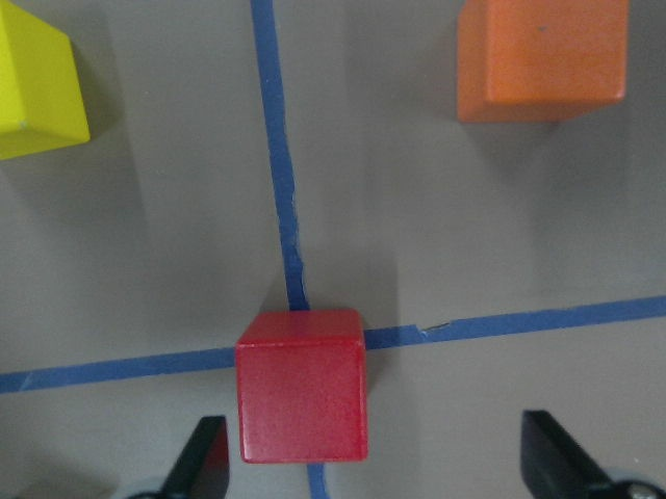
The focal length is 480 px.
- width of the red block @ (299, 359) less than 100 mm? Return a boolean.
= True
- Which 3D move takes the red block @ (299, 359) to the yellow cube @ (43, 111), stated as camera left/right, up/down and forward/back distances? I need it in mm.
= 100 left / 95 up / 4 forward
